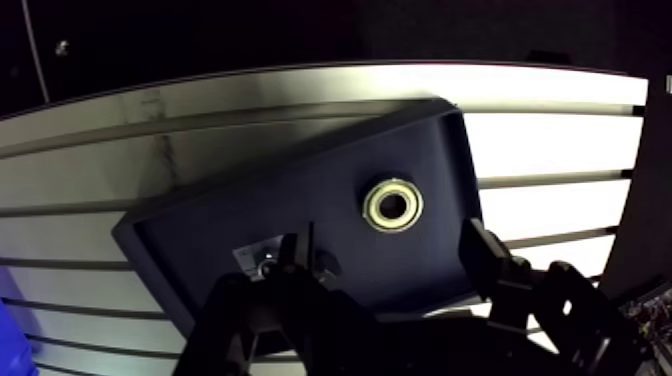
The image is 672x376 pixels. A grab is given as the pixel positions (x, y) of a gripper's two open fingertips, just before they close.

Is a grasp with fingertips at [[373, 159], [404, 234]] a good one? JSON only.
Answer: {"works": true}

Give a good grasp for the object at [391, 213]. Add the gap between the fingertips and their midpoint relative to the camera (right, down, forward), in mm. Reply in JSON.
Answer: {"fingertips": [[345, 217], [434, 182]], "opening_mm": 56, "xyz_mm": [40, 5, 222]}

